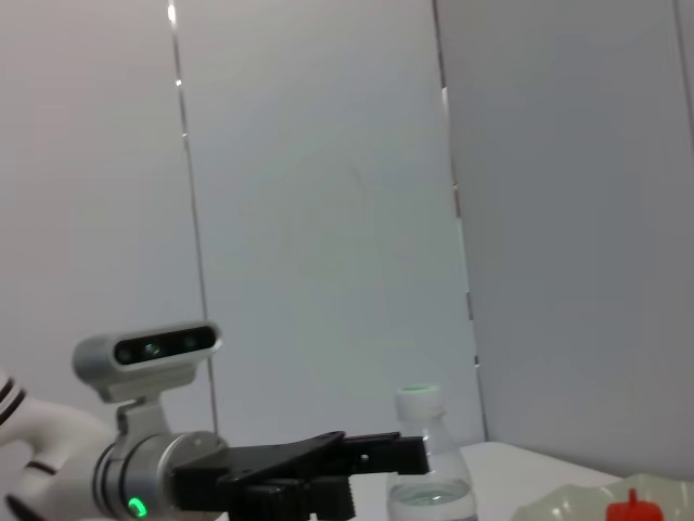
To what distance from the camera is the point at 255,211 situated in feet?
2.961

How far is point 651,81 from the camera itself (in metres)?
0.699

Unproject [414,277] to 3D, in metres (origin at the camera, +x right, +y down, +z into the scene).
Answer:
(0.091, 0.023, 0.982)

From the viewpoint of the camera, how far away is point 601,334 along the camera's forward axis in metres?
0.791

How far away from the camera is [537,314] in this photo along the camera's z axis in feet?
2.906

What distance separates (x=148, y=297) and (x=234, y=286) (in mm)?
112

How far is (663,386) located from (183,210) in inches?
24.27

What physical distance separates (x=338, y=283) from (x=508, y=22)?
422 mm

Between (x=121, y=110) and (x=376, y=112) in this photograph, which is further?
(x=376, y=112)

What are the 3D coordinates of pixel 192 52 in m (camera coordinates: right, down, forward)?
(-0.216, -0.280, 0.883)

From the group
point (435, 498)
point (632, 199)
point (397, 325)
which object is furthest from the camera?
point (397, 325)

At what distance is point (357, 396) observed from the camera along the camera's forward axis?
3.101ft

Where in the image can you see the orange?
(629, 508)

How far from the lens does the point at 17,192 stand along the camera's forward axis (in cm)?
80.4

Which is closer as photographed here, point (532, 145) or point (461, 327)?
point (532, 145)

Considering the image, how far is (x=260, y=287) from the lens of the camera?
90.2cm

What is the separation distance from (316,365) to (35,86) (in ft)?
1.666

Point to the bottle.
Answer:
(428, 482)

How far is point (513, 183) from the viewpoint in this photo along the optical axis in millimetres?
900
